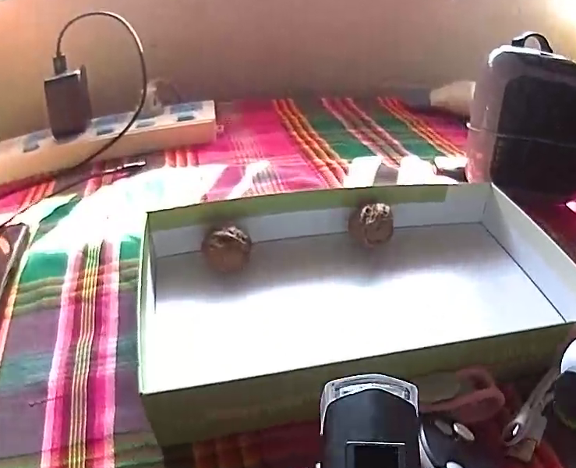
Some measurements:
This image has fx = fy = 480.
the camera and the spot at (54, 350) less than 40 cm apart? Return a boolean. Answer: True
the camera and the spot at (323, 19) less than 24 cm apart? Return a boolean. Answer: False
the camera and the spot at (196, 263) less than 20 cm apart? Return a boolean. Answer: False
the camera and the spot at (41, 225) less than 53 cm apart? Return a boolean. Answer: True
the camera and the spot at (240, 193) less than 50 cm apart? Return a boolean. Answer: True
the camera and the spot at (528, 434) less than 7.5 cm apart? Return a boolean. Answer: False
